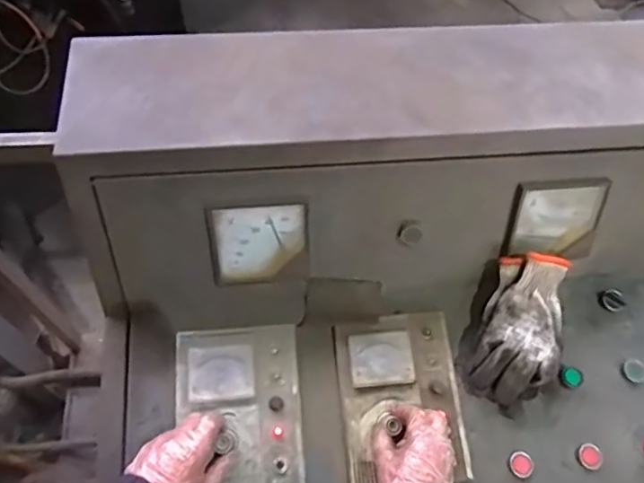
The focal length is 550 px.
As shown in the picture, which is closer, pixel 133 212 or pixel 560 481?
pixel 133 212

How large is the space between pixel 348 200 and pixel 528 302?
274 millimetres

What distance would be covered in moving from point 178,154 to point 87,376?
111.0cm

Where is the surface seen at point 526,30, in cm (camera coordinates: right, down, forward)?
(26.3, -27.0, 69.0)

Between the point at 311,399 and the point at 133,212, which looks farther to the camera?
the point at 311,399

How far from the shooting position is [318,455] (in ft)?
2.194

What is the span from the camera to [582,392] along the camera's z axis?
72.0 centimetres

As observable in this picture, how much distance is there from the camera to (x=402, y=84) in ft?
2.107

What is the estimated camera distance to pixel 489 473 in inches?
27.46

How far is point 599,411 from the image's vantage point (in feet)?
2.420

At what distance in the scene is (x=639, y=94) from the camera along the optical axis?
0.681 m

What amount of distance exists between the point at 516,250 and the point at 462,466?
0.283 meters

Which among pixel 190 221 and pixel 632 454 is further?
pixel 632 454

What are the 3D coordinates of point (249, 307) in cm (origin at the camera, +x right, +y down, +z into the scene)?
(-9.4, 8.6, 71.3)

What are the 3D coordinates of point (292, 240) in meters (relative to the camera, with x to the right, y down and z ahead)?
(-0.035, -0.002, 0.655)

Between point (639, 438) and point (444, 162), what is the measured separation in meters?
0.450

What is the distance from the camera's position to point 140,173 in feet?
1.861

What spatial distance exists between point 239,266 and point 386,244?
18.9 cm

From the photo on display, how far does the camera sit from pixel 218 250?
649 mm

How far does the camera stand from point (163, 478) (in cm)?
54.8

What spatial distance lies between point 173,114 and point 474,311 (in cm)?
46.7
